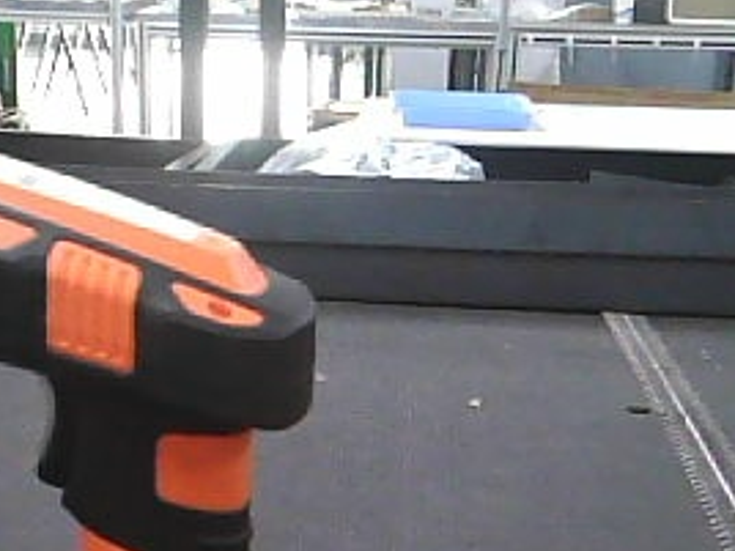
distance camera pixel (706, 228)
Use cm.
Roughly 95.5 cm.

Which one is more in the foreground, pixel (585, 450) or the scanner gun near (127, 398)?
The scanner gun near (127, 398).

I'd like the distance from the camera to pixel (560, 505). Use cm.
Roughly 62.5 cm.

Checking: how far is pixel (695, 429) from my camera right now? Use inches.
Roughly 28.8 in.

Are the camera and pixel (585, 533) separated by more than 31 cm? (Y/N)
Y.

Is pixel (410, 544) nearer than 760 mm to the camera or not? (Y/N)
Y.

